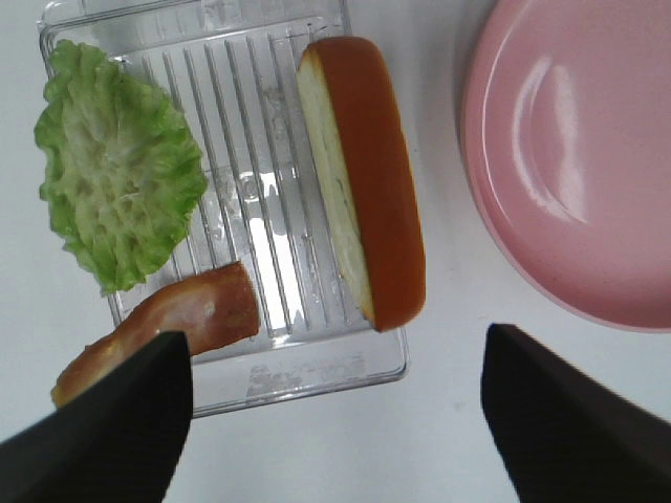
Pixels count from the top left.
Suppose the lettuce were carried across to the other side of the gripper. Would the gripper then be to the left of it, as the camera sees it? yes
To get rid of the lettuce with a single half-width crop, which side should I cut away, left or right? left
